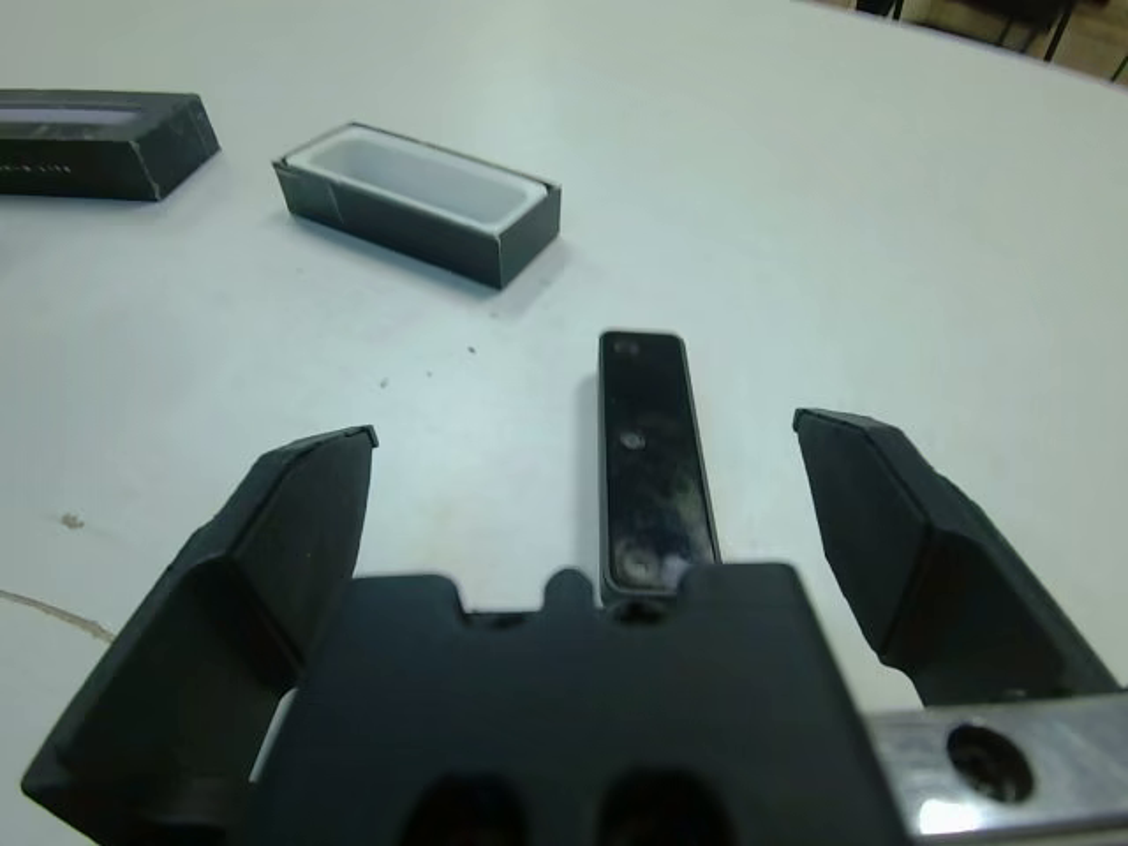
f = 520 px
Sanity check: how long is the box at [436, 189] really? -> 0.111 m
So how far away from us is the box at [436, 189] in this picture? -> 0.217 m
